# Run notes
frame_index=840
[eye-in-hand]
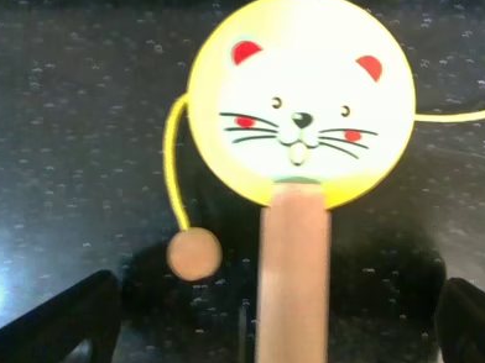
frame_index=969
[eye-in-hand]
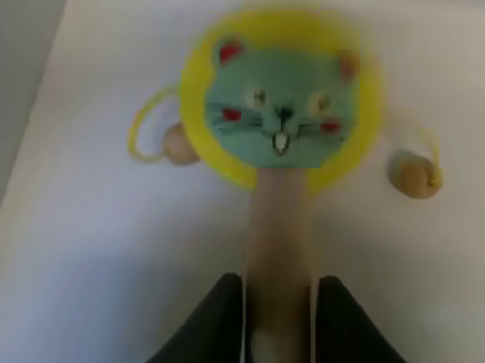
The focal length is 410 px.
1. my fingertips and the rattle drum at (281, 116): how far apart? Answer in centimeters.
Roughly 4.1 centimetres
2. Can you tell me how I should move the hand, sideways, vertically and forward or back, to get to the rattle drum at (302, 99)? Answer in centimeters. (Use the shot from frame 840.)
Right by 0.5 centimetres, then up by 4.3 centimetres, then forward by 1.1 centimetres
